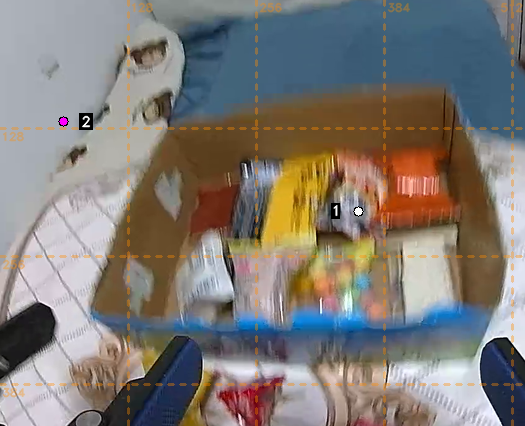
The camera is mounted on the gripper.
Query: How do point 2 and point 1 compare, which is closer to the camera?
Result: Point 1
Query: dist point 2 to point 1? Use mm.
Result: 1207 mm
